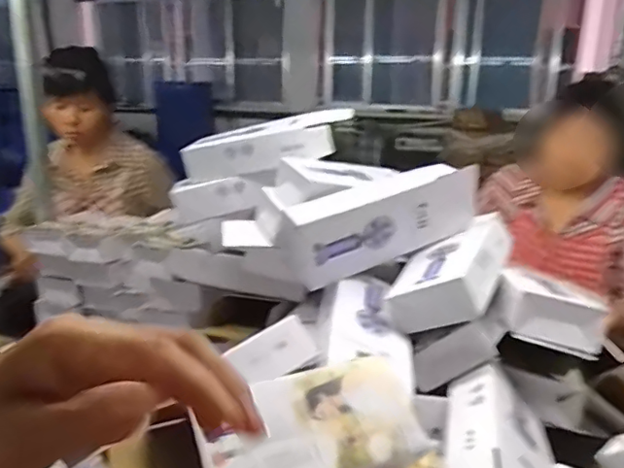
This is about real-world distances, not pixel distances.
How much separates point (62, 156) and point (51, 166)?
1.40 inches

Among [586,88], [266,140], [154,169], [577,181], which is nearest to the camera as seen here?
[266,140]

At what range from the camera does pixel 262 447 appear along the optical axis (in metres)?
0.441

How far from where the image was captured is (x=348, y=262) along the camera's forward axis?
0.685m

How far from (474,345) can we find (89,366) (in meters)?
0.507

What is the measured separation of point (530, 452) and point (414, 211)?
0.302m

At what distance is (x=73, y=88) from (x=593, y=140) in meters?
1.146

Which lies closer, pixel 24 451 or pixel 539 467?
pixel 24 451

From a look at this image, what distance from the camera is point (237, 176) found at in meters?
0.794

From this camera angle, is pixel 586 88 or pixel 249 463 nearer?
pixel 249 463

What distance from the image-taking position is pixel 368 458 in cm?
45.1

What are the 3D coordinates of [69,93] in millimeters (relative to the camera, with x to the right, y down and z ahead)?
(-540, -313, 1226)

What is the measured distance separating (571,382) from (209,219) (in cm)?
52.8

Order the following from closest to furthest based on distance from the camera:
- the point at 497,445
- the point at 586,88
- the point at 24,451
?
the point at 24,451 → the point at 497,445 → the point at 586,88

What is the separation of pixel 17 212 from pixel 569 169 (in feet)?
4.332

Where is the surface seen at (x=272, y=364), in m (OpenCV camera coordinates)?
(-0.040, 0.134, 0.564)

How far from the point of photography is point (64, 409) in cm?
19.8

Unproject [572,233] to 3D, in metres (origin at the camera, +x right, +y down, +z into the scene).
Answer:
(0.587, -0.001, 1.243)

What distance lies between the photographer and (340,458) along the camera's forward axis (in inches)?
17.64

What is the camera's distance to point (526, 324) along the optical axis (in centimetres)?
61.5

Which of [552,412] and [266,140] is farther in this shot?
[266,140]

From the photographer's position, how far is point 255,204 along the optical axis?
0.813 m

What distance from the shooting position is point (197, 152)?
81.1 cm
